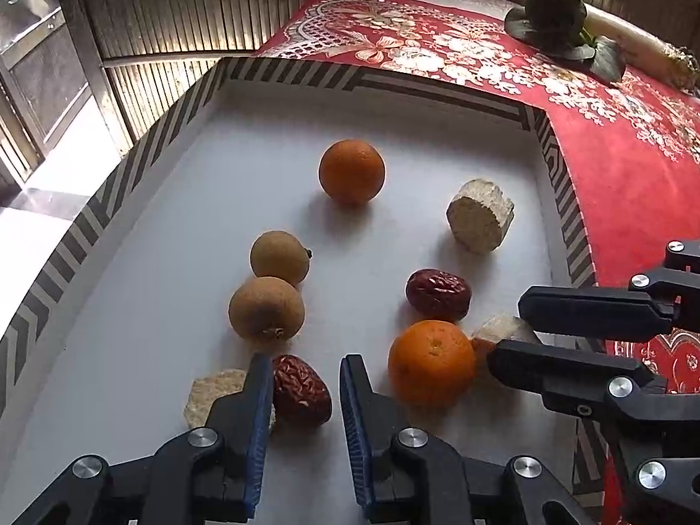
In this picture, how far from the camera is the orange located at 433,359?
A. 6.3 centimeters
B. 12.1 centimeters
B.
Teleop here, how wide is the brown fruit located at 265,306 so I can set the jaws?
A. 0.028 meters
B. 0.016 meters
A.
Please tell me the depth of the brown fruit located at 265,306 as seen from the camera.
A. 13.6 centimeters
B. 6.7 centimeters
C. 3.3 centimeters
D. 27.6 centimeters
A.
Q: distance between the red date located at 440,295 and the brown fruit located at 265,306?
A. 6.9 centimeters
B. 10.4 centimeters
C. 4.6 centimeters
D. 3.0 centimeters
A.
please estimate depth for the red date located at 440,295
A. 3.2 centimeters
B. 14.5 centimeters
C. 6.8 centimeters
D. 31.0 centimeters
B.
